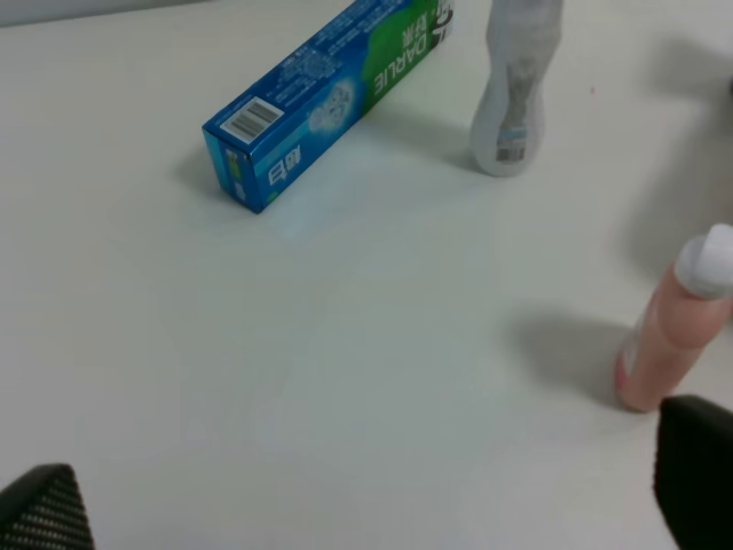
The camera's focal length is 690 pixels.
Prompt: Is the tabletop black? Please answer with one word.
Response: No

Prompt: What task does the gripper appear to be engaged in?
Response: The open gripper appears to be positioned above a table to pick up or arrange the items on it.

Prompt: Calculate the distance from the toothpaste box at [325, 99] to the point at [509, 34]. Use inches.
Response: 5

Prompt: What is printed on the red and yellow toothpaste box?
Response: The box is blue and green; it reads DARLIE.

